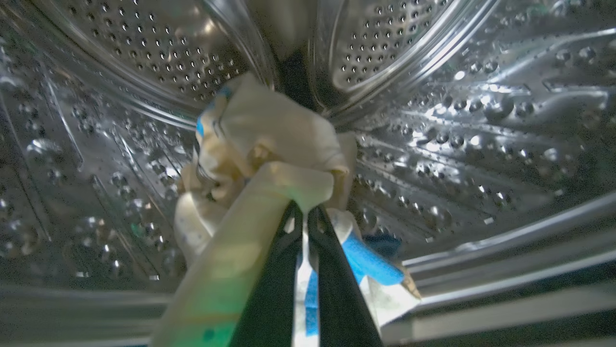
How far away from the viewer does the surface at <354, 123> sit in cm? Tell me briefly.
32.4 centimeters, roughly.

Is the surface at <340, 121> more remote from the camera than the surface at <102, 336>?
yes

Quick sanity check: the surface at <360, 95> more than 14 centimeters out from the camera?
yes

